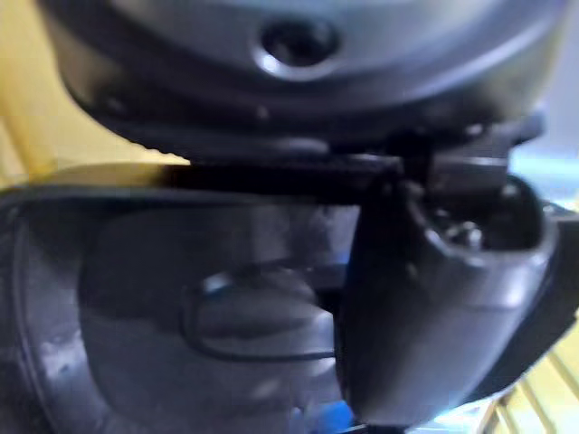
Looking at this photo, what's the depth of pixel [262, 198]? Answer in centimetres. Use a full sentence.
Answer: In this image, the depth of pixel [262, 198] is roughly 6.8 cm.
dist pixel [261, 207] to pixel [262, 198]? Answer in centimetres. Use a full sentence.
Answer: Measured in 3D, the distance from pixel [261, 207] to pixel [262, 198] is 1.4 cm.
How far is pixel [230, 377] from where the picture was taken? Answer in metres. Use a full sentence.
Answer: From where the picture was taken, pixel [230, 377] is about 0.121 m away.
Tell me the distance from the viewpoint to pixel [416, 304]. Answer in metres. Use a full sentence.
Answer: Relative to the camera, pixel [416, 304] sits at a depth of 0.048 m.
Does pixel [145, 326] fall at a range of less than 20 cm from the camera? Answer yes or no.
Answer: yes
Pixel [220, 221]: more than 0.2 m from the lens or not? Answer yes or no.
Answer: no
